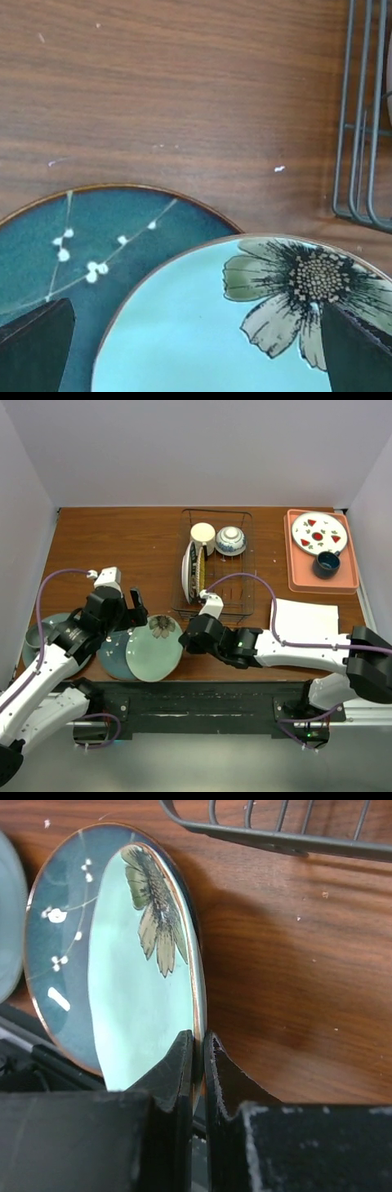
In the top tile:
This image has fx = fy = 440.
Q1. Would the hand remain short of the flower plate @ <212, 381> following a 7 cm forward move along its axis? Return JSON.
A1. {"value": false}

